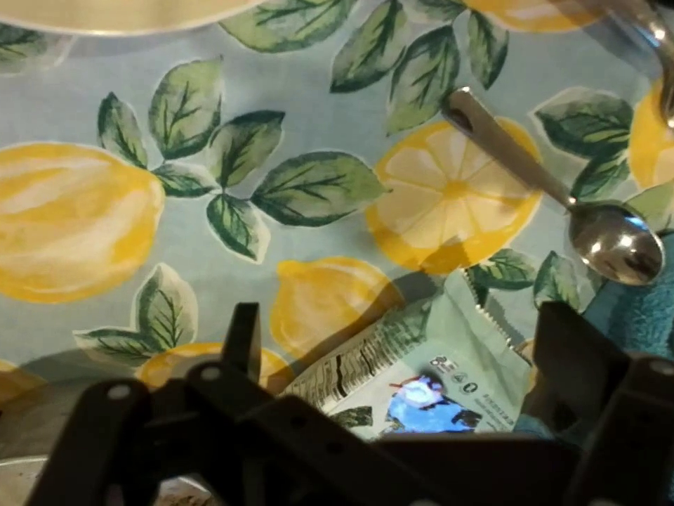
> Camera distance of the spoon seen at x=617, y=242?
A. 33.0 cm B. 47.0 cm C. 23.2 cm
C. 23.2 cm
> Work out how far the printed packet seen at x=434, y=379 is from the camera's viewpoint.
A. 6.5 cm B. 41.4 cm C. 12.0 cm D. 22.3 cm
D. 22.3 cm
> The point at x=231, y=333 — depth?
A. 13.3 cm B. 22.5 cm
A. 13.3 cm
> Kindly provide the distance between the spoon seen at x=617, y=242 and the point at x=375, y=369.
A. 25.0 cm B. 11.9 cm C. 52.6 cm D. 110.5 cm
B. 11.9 cm
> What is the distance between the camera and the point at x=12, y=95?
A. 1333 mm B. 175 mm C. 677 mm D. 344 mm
B. 175 mm
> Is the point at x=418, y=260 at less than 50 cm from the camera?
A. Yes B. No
A. Yes
